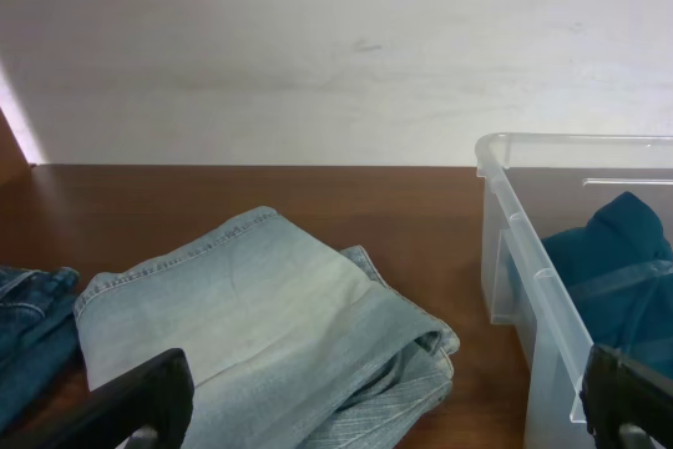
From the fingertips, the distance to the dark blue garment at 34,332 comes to 31.1 cm.
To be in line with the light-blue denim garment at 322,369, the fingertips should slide 4.2 cm to the left.
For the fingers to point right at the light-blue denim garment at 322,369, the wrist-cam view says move down.
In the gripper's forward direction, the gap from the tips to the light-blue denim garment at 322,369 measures 11.1 cm.
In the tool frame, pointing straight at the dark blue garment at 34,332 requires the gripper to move down.
